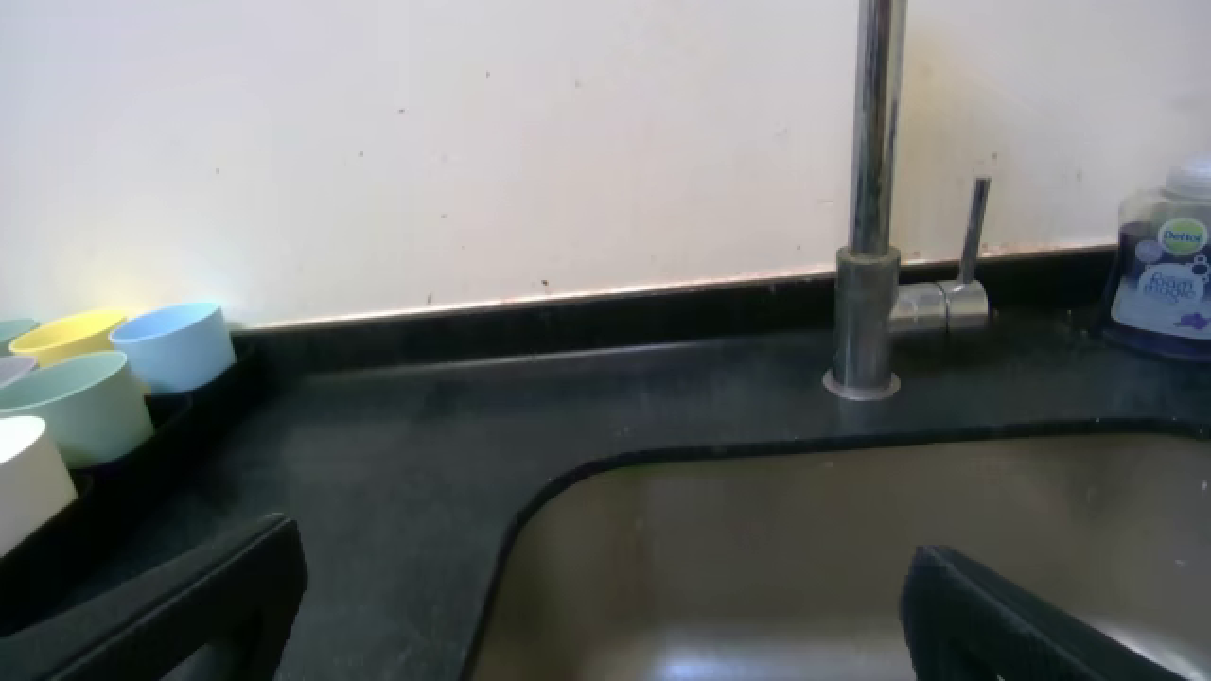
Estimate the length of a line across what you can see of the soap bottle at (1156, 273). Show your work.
True size ≈ 10.1 cm
Endpoints: (1156, 190), (1156, 352)
Size in pixels = 352 - 190 = 162 px
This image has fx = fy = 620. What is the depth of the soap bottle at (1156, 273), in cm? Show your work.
Depth = focal length * true size / size in pixels = 620 * 10.1 / 162 = 38.7 cm
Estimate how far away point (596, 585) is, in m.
0.338
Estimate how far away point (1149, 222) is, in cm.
37.3
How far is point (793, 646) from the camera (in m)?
0.308
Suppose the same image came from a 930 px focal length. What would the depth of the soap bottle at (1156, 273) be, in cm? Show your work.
Depth = focal length * true size / size in pixels = 930 * 10.1 / 162 = 58.0 cm
